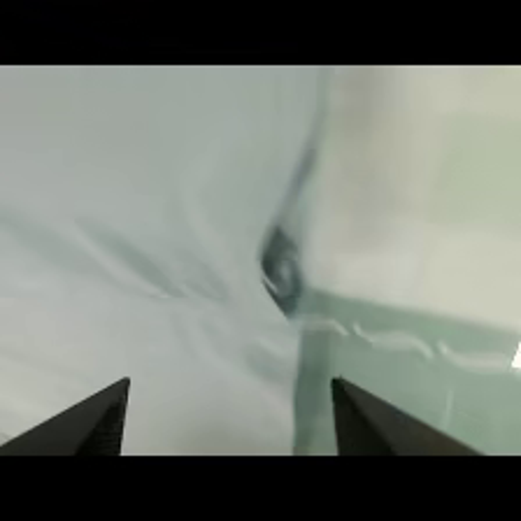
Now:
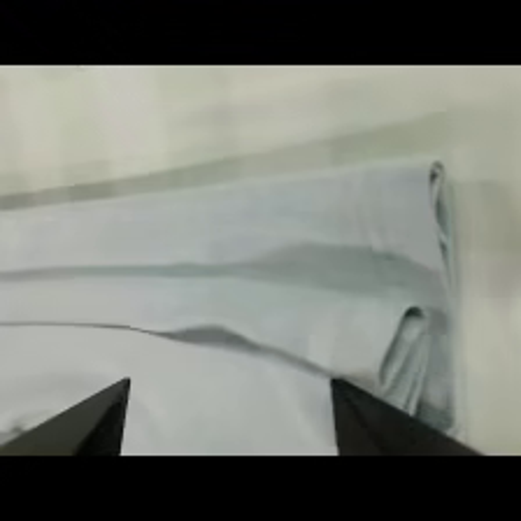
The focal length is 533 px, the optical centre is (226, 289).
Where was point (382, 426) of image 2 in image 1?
on the gripper
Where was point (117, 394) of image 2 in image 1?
on the gripper
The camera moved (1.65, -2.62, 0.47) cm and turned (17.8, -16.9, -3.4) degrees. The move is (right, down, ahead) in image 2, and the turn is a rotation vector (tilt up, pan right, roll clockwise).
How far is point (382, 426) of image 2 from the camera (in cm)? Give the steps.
Match in image 1: it moves with the camera, so can't triangulate
Estimated depth: about 15.2 cm
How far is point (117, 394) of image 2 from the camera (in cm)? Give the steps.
Match in image 1: it moves with the camera, so can't triangulate
Estimated depth: about 17.9 cm
